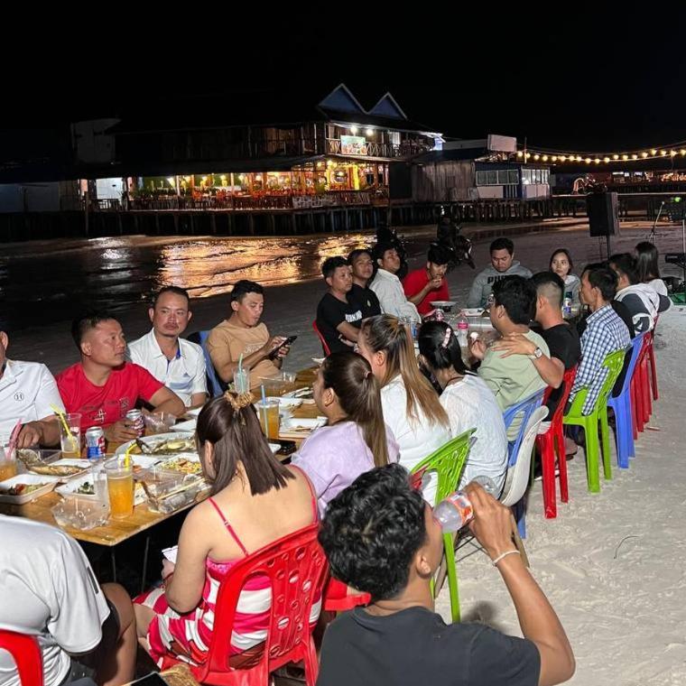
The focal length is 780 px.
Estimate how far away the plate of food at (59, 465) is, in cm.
371.9
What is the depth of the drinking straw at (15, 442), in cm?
411.7
